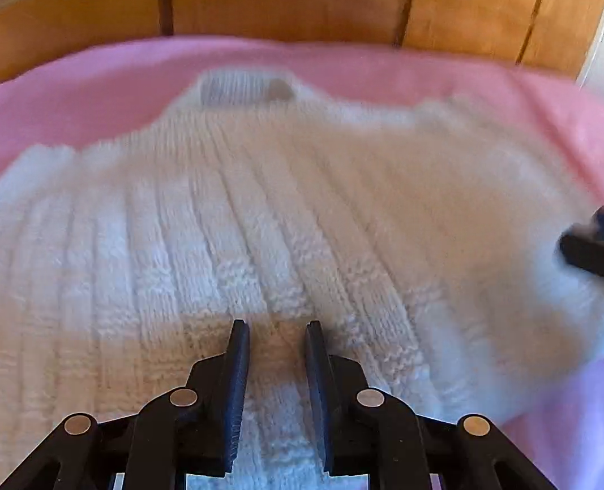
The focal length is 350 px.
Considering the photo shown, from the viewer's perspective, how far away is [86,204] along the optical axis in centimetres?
15.7

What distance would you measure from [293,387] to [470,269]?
0.347 ft

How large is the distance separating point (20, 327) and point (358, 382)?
13.4 centimetres

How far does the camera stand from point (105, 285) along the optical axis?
0.127 meters

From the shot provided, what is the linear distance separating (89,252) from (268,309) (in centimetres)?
8.6

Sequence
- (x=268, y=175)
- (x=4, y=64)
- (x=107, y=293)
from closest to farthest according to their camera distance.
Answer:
1. (x=107, y=293)
2. (x=268, y=175)
3. (x=4, y=64)

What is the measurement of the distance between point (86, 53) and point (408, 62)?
16.39 inches

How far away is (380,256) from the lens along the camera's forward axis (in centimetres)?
15.3

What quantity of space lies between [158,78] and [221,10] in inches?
6.61

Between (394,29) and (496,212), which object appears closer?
(496,212)

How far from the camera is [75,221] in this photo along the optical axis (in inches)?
5.88

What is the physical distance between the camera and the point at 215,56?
353mm

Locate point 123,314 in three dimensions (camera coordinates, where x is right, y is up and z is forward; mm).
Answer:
(-68, -27, 120)

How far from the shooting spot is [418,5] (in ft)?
1.505

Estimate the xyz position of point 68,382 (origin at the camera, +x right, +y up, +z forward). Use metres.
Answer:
(-0.084, -0.051, 0.099)

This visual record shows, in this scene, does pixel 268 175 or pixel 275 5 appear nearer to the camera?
pixel 268 175

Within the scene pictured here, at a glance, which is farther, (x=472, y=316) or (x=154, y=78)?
(x=154, y=78)

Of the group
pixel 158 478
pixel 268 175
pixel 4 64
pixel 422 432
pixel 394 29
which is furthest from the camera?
pixel 394 29

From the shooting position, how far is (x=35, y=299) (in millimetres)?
118

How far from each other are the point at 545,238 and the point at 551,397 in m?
0.104

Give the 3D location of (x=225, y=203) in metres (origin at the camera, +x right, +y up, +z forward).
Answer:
(-0.036, 0.020, 0.161)

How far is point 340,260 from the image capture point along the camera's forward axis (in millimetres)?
148

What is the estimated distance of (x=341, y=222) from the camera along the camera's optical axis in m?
0.162
